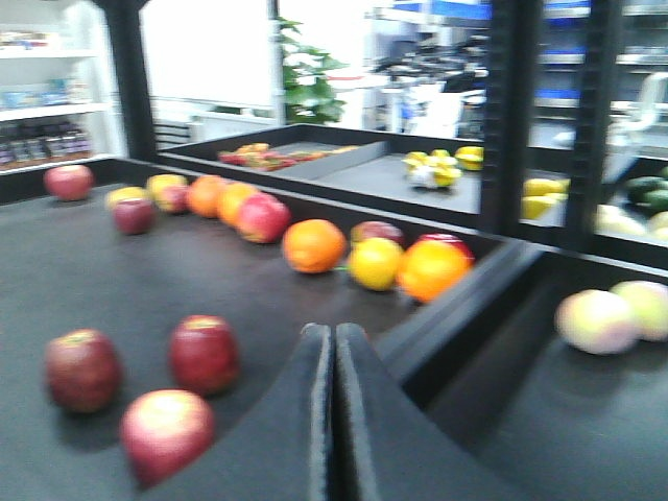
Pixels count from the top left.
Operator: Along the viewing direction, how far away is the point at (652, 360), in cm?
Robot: 62.6
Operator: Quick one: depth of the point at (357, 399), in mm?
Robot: 84
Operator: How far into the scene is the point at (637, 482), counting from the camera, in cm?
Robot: 45.0
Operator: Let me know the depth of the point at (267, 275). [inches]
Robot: 34.1
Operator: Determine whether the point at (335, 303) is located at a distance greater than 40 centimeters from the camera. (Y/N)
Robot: Y
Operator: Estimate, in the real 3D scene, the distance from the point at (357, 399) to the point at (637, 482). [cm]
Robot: 48.8
